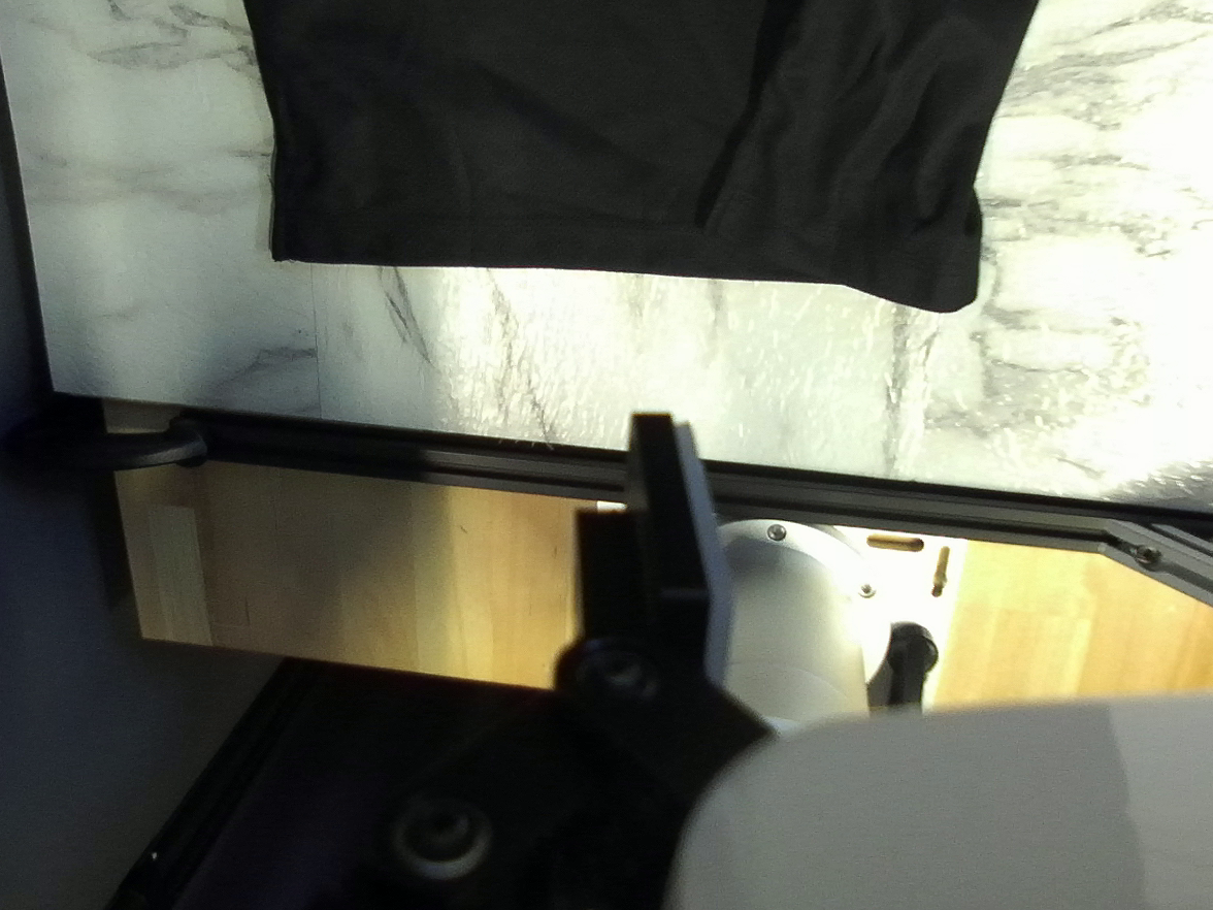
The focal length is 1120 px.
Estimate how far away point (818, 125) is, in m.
0.488
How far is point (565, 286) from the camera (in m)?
0.545
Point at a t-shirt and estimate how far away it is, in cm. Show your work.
Position in the image: (616, 74)
Endpoints: (267, 94), (1001, 94)
Span in pixels = 1001 - 267 = 734 px
True span: about 32.8 cm
Depth = focal length * true span / span in pixels = 1120 * 32.8 / 734 = 50.0 cm
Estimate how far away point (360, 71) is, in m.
0.518
